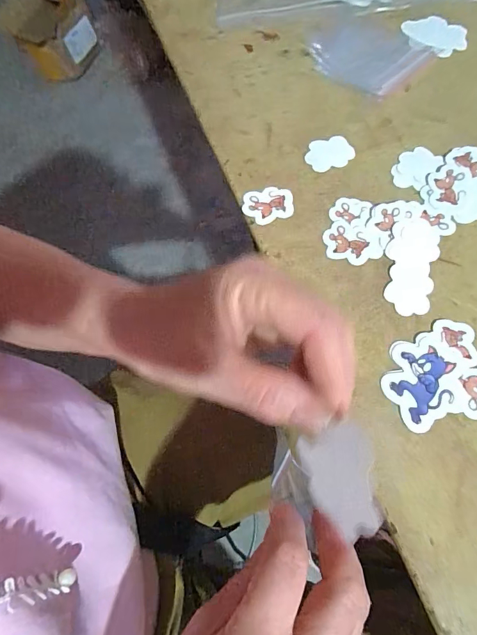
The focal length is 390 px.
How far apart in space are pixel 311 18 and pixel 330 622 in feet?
1.612

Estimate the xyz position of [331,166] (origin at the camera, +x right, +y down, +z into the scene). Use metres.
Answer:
(0.084, -0.128, 0.335)

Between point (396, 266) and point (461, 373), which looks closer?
point (461, 373)

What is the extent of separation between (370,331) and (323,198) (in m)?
0.122

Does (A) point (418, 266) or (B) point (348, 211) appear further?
(B) point (348, 211)

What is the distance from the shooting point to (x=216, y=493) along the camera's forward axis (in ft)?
1.178

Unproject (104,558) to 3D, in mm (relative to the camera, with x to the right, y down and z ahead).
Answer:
(-91, 171, 285)

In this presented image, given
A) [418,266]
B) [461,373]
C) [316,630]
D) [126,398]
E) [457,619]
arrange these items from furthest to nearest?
[126,398] → [418,266] → [461,373] → [457,619] → [316,630]

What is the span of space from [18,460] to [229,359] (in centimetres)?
16.3

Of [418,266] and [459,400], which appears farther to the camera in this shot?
[418,266]

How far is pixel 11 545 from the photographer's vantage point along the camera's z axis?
0.762ft

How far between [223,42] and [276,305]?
364mm

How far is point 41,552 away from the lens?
24.9 cm

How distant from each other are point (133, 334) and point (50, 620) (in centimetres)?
17.0

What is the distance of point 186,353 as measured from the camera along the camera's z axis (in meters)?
0.179

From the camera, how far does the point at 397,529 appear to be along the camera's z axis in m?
0.225

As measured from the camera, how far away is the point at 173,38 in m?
0.427

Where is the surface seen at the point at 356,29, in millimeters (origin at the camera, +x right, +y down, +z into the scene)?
(121, -285, 391)

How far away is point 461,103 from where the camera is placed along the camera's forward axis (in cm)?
34.2

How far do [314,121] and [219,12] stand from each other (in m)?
0.177

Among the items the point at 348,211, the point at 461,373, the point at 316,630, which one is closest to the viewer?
the point at 316,630

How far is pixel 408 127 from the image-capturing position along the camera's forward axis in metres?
0.336

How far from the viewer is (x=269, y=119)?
0.362m
